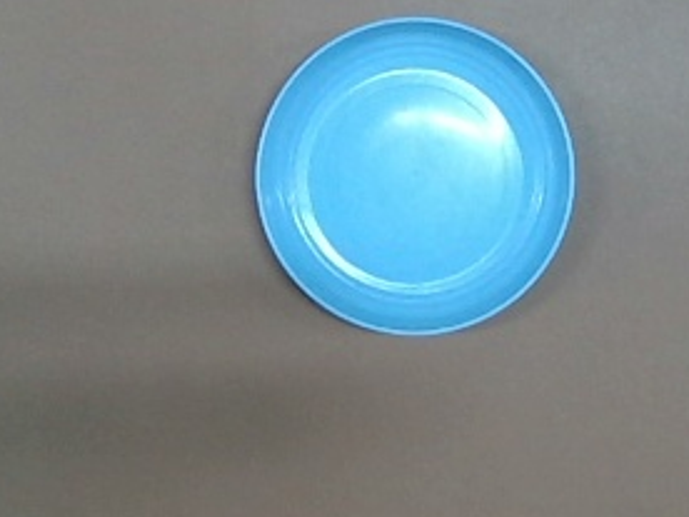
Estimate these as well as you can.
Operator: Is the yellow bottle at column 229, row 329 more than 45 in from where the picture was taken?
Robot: I can't find the yellow bottle in this picture.
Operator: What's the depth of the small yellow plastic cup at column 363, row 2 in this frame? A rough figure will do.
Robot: I can't see the small yellow plastic cup here.
